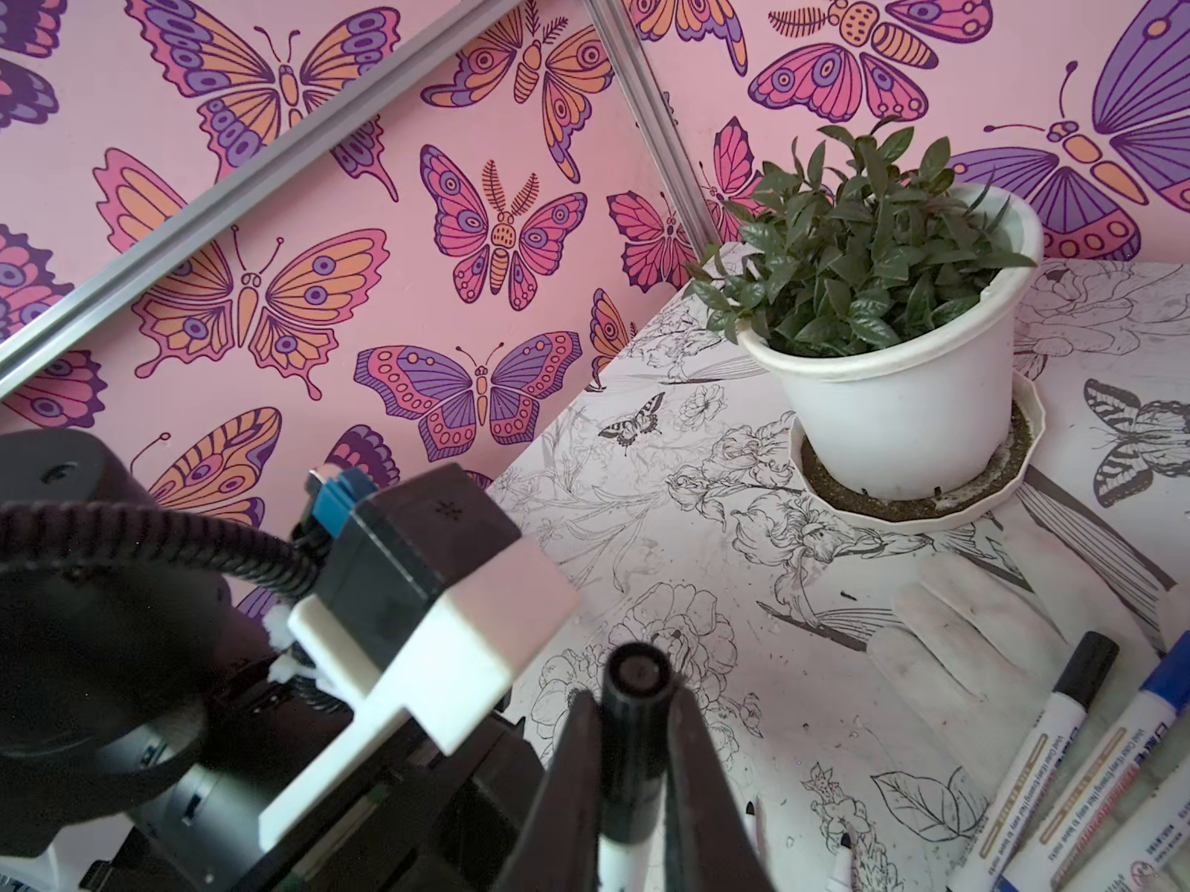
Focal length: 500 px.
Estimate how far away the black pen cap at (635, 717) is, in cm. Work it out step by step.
True size ~ 3.5 cm
Opposite edges: (626, 841), (642, 642)
Size in pixels = sqrt((642 - 626)**2 + (841 - 642)**2) = 200 px
Distance from the camera = focal length * true size / size in pixels = 500 * 3.5 / 200 = 8.8 cm
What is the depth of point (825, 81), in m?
0.490
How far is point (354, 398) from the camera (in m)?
0.613
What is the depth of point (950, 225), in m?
0.260
